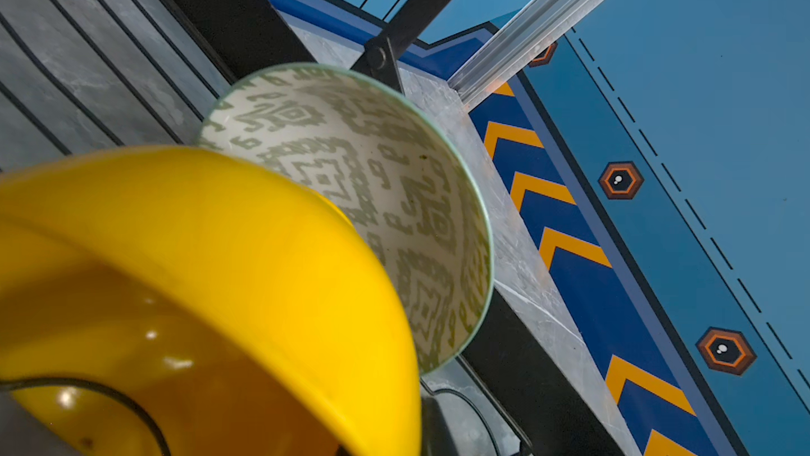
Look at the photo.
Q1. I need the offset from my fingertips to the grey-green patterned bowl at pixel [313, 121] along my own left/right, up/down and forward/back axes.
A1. 3.3 cm to the left, 5.0 cm up and 7.9 cm forward

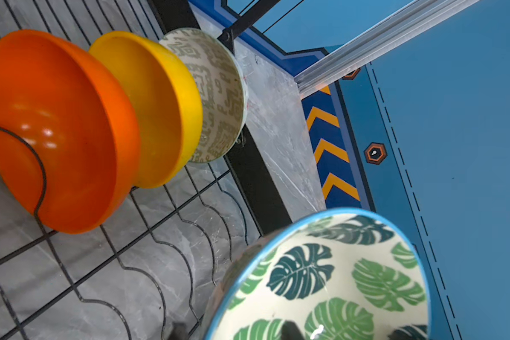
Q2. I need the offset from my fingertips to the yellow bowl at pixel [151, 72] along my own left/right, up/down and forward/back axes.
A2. 5.9 cm to the left, 5.9 cm up and 14.4 cm forward

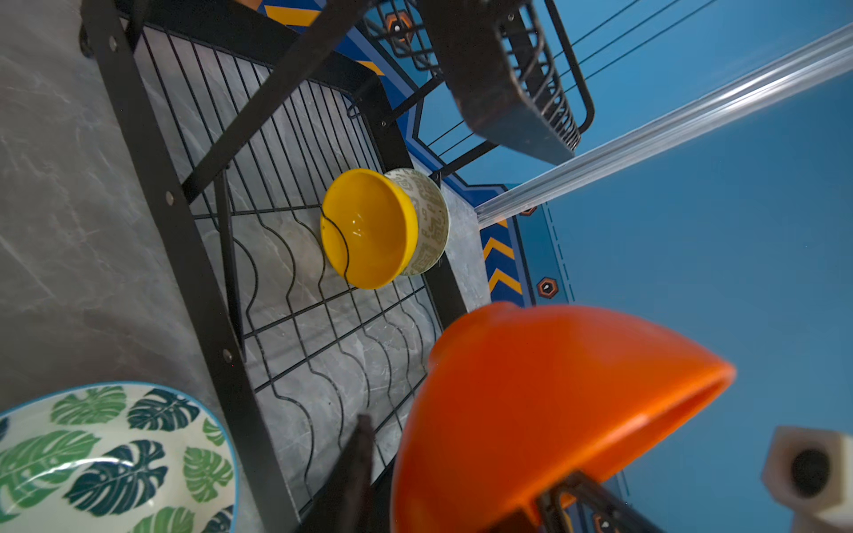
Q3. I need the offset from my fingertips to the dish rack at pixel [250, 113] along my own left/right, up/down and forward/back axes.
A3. 7.6 cm to the left, 8.3 cm up and 8.7 cm forward

